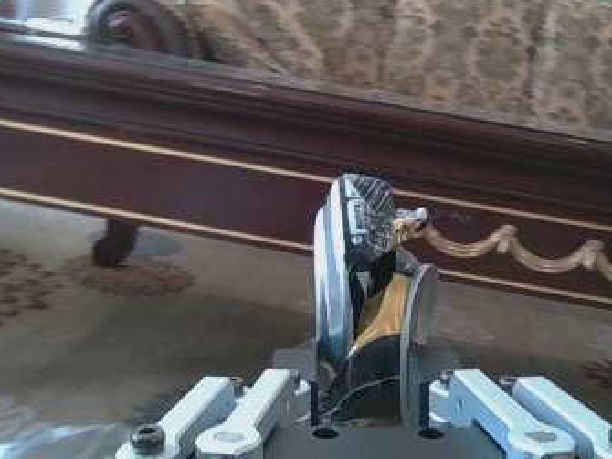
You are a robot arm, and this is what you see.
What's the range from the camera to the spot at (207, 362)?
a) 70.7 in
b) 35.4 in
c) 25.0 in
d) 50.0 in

d) 50.0 in

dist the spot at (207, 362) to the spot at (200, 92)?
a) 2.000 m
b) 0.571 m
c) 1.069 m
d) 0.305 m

b) 0.571 m

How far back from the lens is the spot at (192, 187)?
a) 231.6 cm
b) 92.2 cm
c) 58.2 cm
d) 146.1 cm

b) 92.2 cm

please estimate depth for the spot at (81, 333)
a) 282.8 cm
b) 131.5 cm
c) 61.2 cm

b) 131.5 cm

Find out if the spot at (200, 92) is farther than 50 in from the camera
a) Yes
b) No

b) No

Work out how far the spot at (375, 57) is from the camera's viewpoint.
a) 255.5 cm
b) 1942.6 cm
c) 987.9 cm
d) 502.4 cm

a) 255.5 cm

